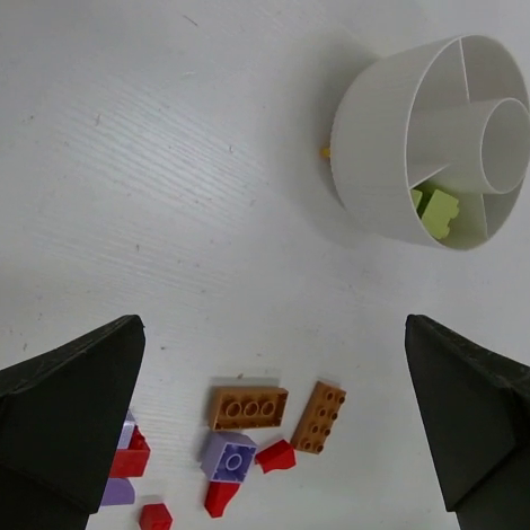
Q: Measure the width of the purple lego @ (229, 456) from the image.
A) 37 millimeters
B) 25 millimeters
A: A
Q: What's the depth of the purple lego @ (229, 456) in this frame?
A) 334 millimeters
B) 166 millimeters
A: A
